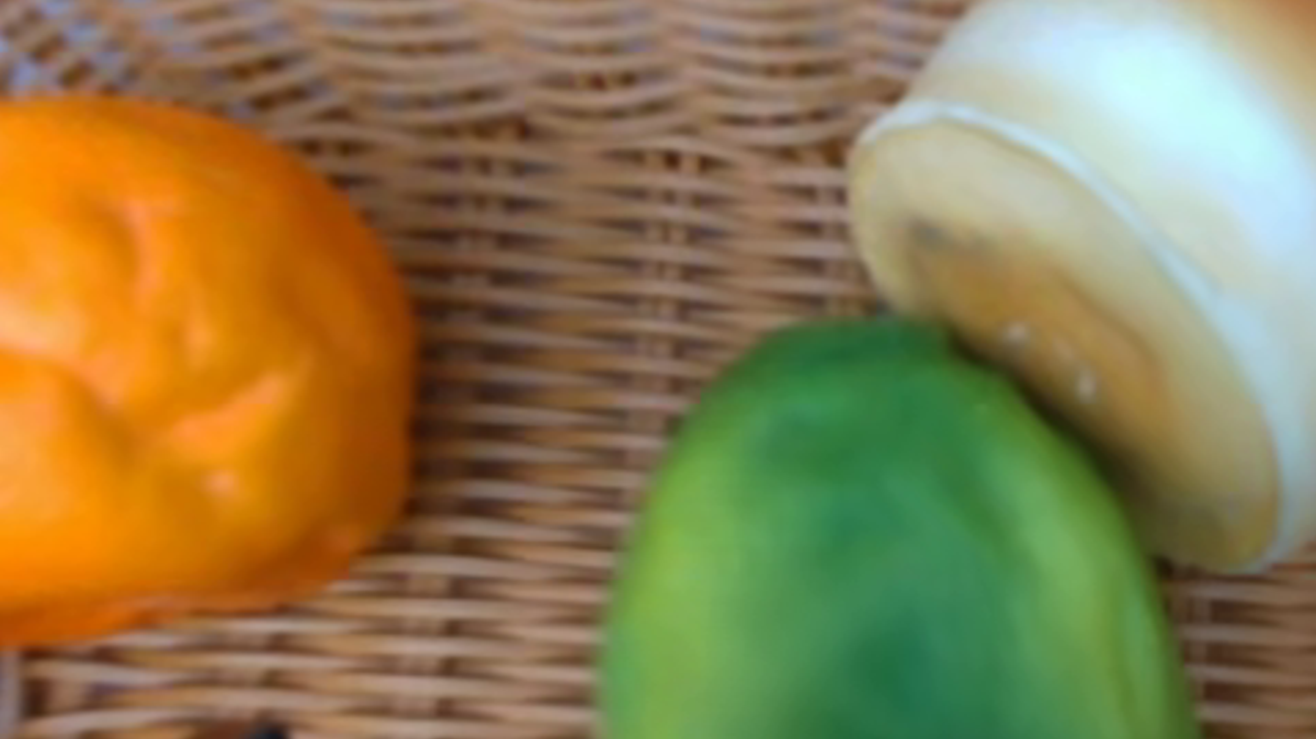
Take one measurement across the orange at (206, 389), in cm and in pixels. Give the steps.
Actual size ~ 5.3 cm
Edges: (206, 116), (206, 608)
Size in pixels = 608 - 116 = 492 px
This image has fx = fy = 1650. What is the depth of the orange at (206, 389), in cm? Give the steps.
Distance = focal length * actual size / size in pixels = 1650 * 5.3 / 492 = 17.8 cm
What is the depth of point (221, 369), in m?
0.17
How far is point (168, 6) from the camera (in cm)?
21.5
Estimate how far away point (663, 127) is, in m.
0.23
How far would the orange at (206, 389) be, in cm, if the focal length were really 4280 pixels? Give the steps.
Distance = focal length * actual size / size in pixels = 4280 * 5.3 / 492 = 46.1 cm
